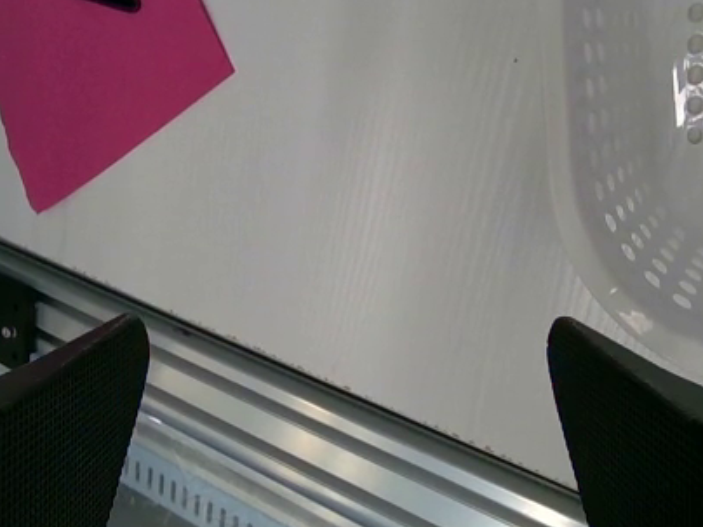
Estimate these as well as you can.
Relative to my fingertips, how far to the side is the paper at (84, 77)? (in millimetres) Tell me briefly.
Maybe 174 millimetres to the left.
